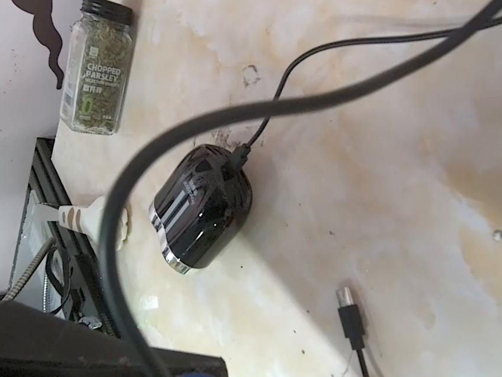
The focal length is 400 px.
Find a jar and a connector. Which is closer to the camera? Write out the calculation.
Jar: pixel (102, 43), depth ≈ 33.3 cm
Connector: pixel (349, 311), depth ≈ 17.7 cm
Comparison: 17.7 < 33.3
Closer to the camera: connector
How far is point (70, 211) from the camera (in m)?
0.401
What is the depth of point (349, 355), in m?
0.182
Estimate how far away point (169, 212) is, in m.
0.238
